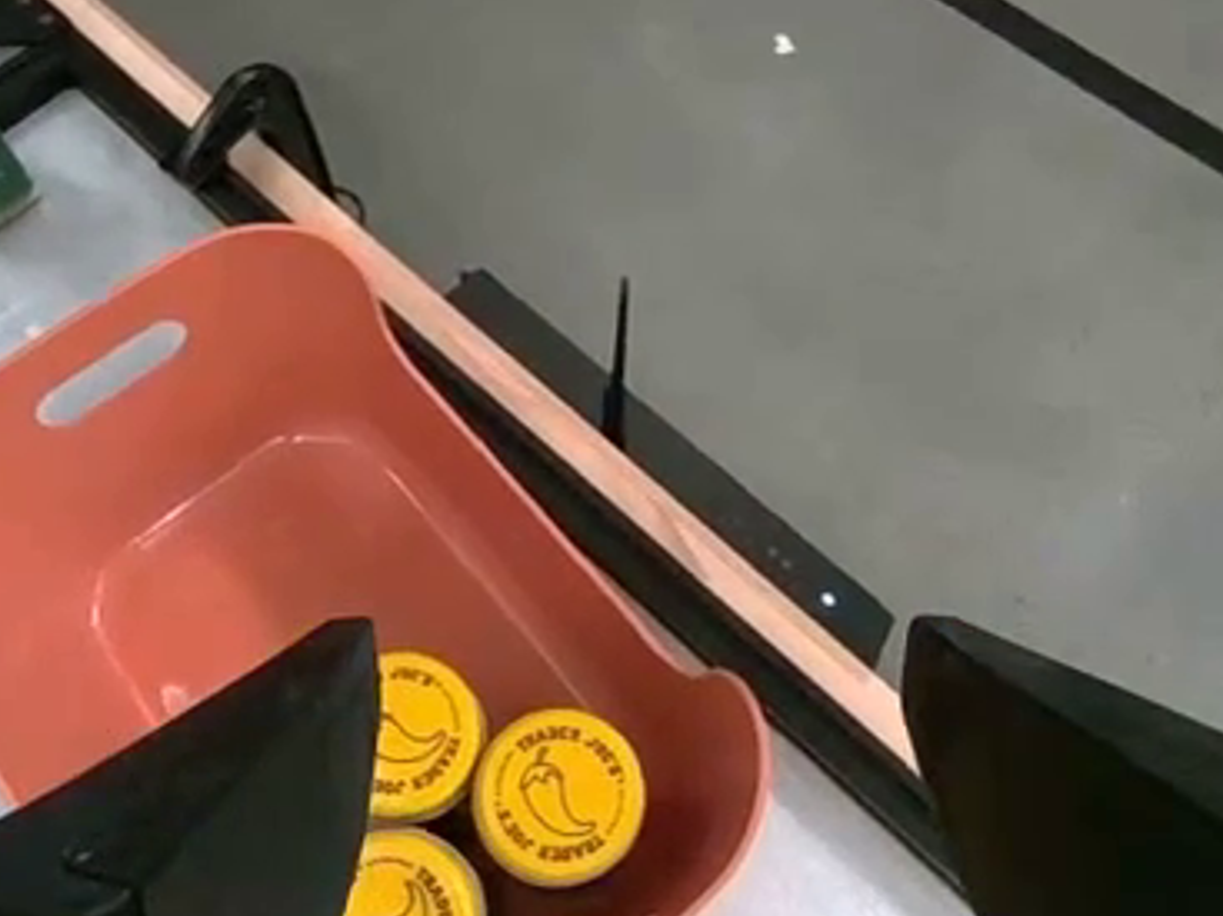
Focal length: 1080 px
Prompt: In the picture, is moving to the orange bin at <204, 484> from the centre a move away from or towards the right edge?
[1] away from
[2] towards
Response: 1

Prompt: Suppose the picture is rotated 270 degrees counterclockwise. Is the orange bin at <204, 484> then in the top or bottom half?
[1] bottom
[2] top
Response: 2

